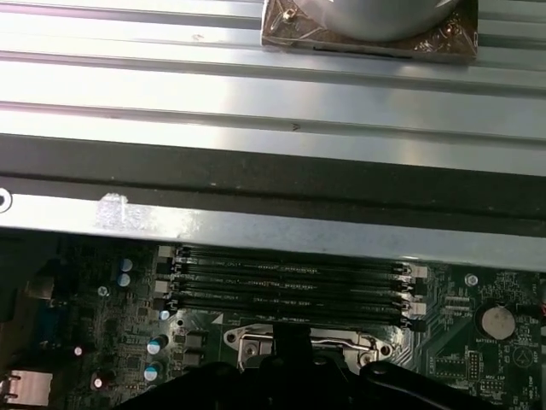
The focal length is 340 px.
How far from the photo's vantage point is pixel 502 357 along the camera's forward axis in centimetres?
20.5

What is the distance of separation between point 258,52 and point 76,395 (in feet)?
0.850

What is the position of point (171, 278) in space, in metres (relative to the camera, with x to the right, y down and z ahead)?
(-0.058, 0.041, 0.200)

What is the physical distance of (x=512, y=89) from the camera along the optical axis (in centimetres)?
25.3

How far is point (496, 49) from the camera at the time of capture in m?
0.256

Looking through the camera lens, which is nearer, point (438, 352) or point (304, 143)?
point (438, 352)

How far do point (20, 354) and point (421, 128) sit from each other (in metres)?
0.292

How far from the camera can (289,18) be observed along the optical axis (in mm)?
247

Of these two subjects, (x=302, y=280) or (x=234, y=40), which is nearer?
(x=302, y=280)

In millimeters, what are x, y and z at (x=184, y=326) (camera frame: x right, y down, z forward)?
(-53, 72, 207)

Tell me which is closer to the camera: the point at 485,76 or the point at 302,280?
the point at 302,280

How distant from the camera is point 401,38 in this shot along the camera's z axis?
0.246 meters

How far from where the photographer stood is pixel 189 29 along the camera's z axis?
0.256 m

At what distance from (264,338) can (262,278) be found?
3.5cm

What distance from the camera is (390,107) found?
24.9 cm

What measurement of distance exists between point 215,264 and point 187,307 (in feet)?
0.101

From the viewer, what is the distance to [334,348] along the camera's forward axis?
0.658ft

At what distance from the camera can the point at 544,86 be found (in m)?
0.251

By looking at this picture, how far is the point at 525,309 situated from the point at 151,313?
0.757 feet

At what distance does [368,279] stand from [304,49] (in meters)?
0.174

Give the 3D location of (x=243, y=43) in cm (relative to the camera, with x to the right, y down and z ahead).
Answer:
(-2.1, -12.5, 25.4)
